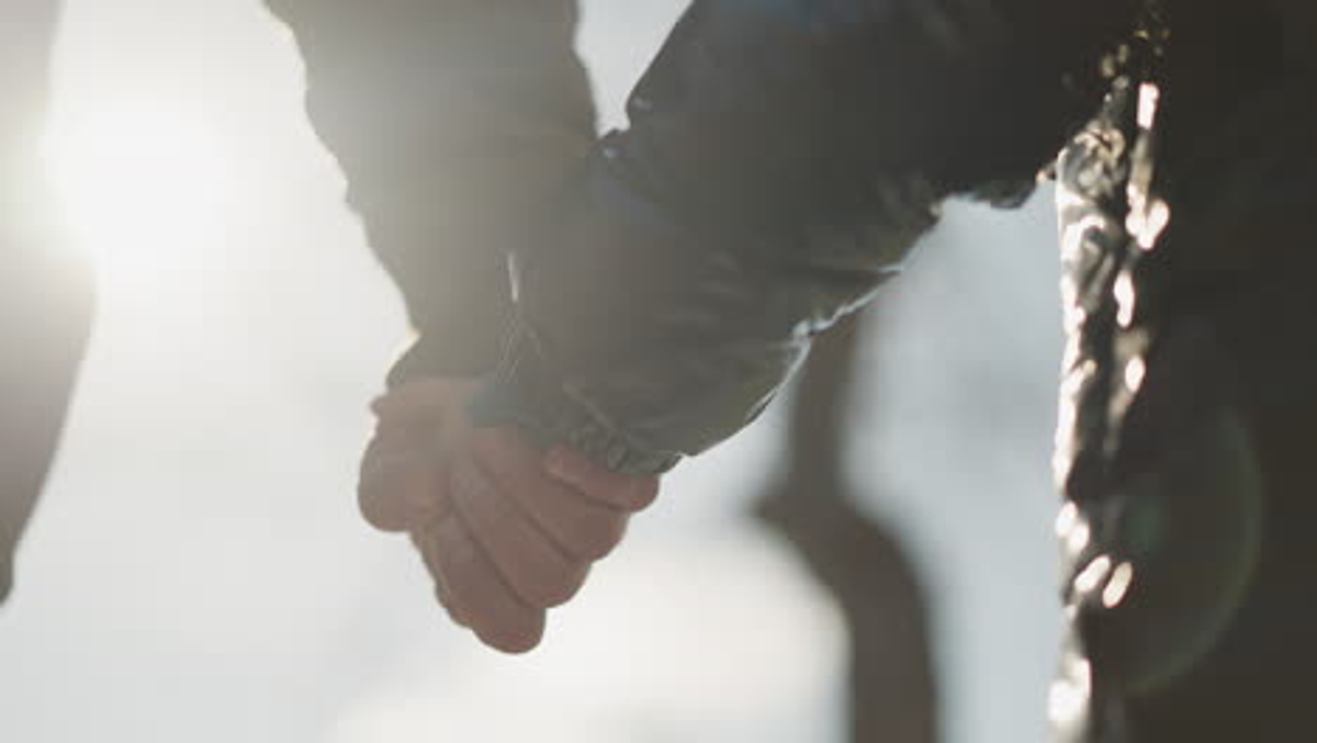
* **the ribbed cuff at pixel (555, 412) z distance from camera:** 1.199 m
